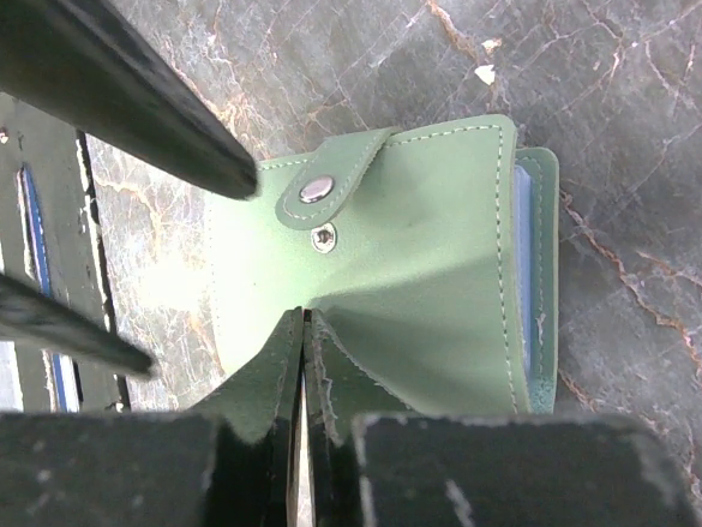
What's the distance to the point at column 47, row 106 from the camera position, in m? 0.107
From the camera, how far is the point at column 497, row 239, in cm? 11.7
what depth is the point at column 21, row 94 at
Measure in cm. 10.7
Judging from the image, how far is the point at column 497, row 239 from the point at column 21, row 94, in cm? 10.9
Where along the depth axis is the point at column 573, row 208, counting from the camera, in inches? 5.2
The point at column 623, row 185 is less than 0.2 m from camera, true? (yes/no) yes
